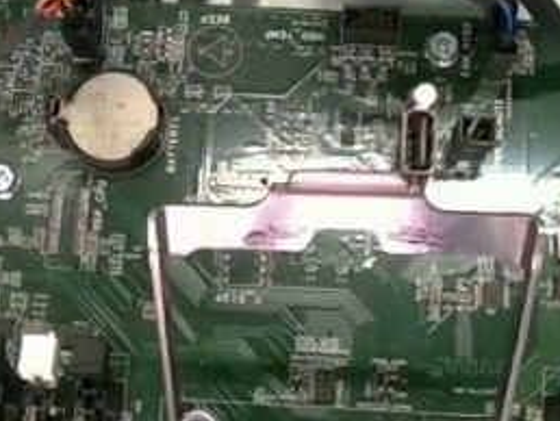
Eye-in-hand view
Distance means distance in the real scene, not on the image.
the spot at pixel (218, 387) ↔ the spot at pixel (46, 33) distance - 3.5 inches
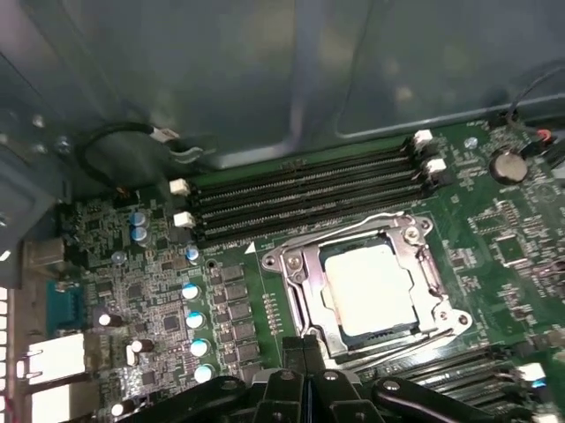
the spot at pixel (141, 204) ↔ the spot at pixel (477, 268) distance - 7.8 inches
